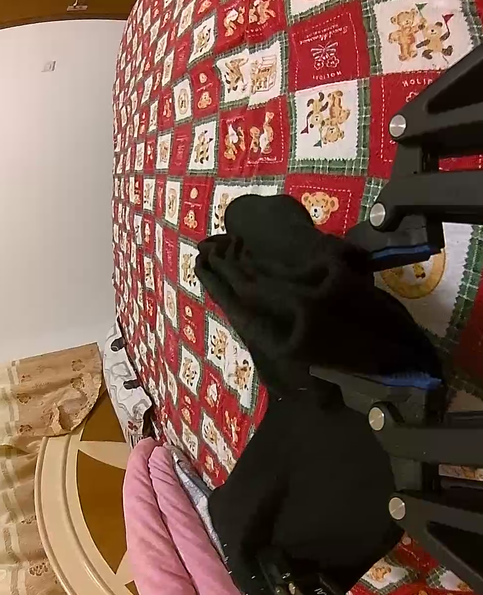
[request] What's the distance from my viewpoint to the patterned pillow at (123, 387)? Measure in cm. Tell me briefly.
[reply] That's 99.2 cm.
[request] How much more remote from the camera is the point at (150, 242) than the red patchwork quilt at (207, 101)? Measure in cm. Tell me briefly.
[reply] That's about 29.5 cm.
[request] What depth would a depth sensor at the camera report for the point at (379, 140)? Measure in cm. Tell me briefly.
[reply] Somewhere near 17.9 cm.
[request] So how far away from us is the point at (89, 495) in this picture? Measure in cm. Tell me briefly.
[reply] Approximately 84.6 cm.
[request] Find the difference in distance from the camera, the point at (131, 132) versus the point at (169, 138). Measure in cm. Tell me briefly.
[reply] Roughly 26.4 cm.
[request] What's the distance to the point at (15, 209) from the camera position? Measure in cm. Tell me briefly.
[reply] Estimated at 160.9 cm.
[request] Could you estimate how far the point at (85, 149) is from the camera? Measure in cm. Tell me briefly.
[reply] 173.5 cm or so.
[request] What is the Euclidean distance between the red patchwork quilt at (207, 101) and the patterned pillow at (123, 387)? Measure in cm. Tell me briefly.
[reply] 93.8 cm or so.
